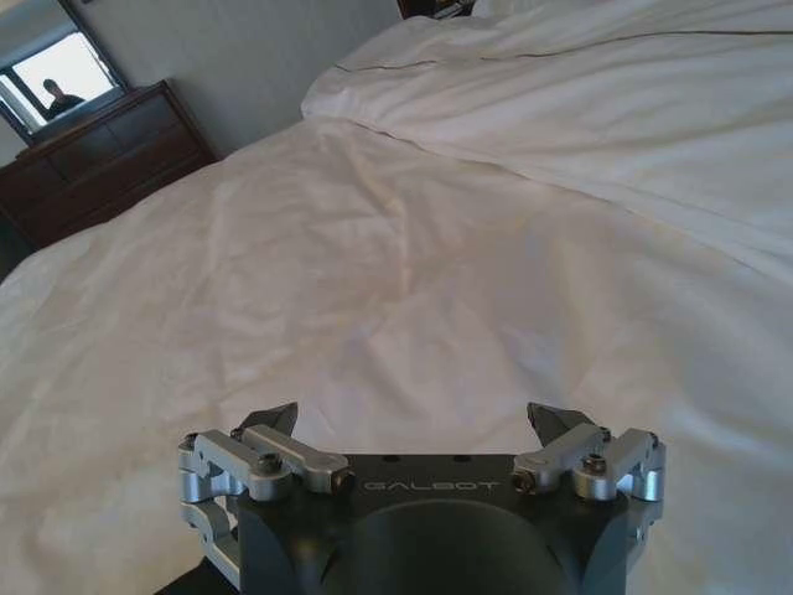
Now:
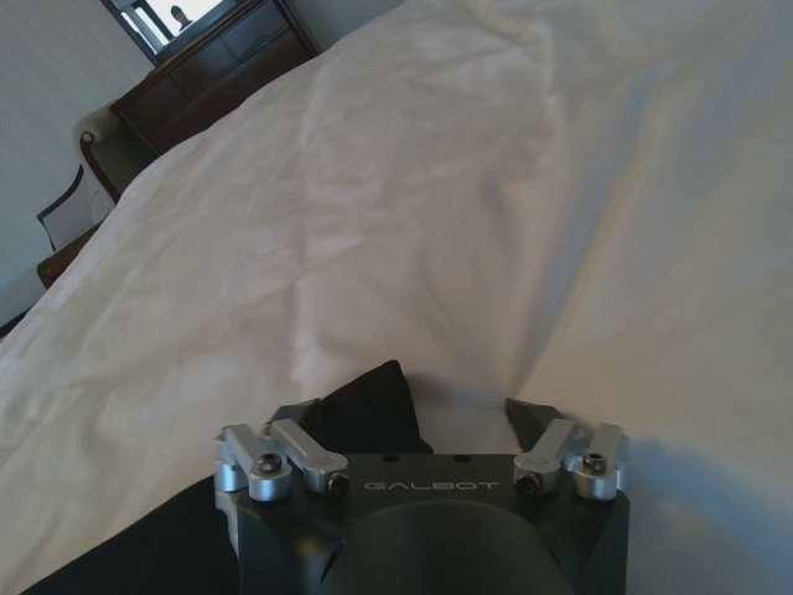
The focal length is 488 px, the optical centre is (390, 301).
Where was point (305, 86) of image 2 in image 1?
[205, 202]
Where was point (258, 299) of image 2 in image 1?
[185, 418]
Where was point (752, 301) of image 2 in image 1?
[495, 430]
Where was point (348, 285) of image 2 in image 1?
[264, 409]
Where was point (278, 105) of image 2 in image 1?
[180, 219]
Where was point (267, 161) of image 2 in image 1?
[177, 282]
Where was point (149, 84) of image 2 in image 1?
[22, 164]
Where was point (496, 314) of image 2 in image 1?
[368, 436]
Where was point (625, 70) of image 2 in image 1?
[449, 256]
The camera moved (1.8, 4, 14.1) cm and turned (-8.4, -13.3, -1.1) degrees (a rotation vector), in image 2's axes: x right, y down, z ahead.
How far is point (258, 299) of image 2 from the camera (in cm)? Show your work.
Same point in image 1: (185, 418)
Lens distortion: small
With the camera's turn undone = (185, 418) rotated by (8.4, 13.3, 1.1) degrees = (310, 336)
Parallax in x = 310 - 258 = 52 px
Pixels from centre = 310 - 390 = -80 px
Depth = (focal length * move right - pixels from centre * move ahead) / parallax = (488 * 1.8 - (-80) * 14.1) / 52 = (878.4 - (-1128)) / 52 = 2006.4 / 52 = 38.6 cm
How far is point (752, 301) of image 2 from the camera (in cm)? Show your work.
Same point in image 1: (495, 430)
Lens distortion: small
With the camera's turn undone = (495, 430) rotated by (8.4, 13.3, 1.1) degrees = (615, 366)
Parallax in x = 615 - 752 = -137 px
Pixels from centre = 615 - 390 = 225 px
Depth = (focal length * move right - pixels from centre * move ahead) / parallax = (488 * 1.8 - 225 * 14.1) / (-137) = (878.4 - 3172.5) / (-137) = -2294.1 / (-137) = 16.7 cm
